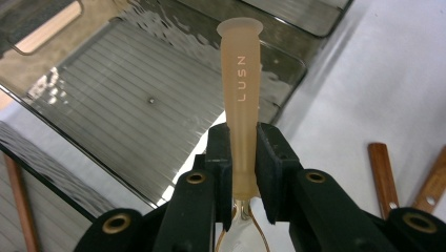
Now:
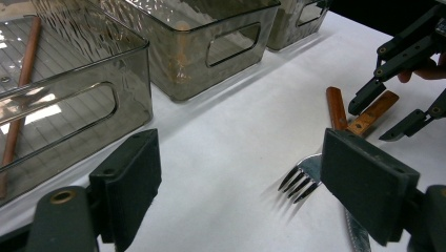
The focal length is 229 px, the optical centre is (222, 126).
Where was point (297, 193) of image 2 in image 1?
out of view
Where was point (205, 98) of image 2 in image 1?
hidden
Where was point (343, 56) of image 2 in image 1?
[382, 58]
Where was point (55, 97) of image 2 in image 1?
out of view
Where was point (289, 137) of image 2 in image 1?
hidden
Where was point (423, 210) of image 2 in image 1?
on the gripper
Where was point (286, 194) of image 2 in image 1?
out of view
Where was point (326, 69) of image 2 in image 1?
[363, 97]
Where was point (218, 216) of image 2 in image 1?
out of view
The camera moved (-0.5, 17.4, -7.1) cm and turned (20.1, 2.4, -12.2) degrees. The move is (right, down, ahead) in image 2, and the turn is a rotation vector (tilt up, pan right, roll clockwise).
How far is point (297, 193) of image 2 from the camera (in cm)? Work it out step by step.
In image 1: out of view, so can't triangulate
Estimated depth ≈ 18.3 cm
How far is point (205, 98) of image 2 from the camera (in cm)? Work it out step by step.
In image 1: hidden, so can't triangulate
Estimated depth ≈ 24.6 cm
